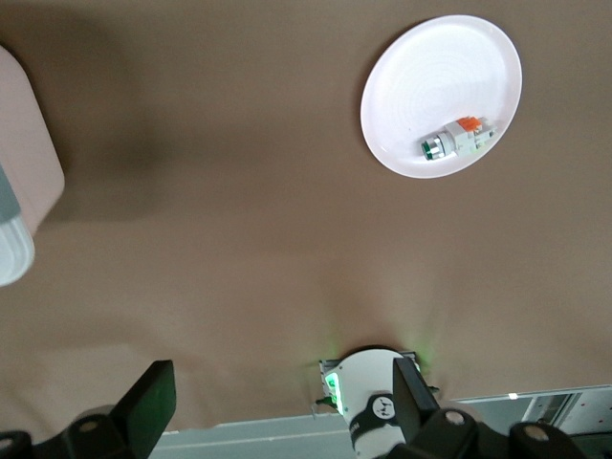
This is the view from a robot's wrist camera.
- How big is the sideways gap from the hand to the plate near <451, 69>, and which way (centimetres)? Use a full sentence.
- To line the gripper up with the plate near <451, 69>, it needs to move 17.5 centimetres right.
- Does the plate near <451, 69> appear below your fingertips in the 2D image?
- No.
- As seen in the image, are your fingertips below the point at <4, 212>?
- Yes.
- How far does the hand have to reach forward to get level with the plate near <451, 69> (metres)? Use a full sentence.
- Only counting the approach direction, the plate near <451, 69> is forward of the fingertip plane by 0.275 metres.
